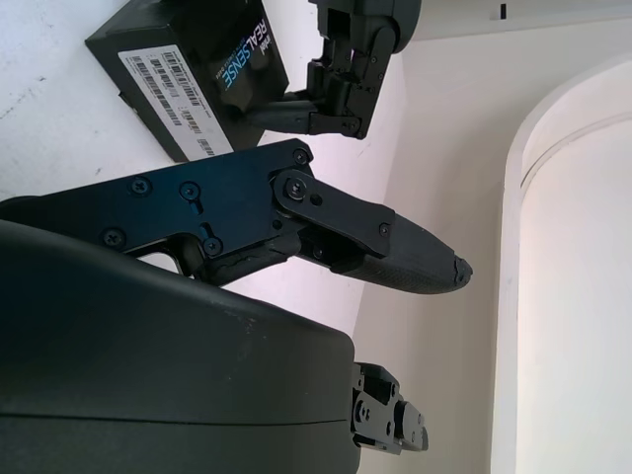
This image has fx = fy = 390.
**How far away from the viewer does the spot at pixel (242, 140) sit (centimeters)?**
25.2 cm

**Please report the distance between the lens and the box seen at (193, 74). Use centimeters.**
19.8 cm

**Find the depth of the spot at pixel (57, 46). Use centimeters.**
18.8 cm

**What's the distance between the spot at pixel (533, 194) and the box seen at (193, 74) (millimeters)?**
1031 mm

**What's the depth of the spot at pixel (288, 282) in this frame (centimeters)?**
45.2 cm

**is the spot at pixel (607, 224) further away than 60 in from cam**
no

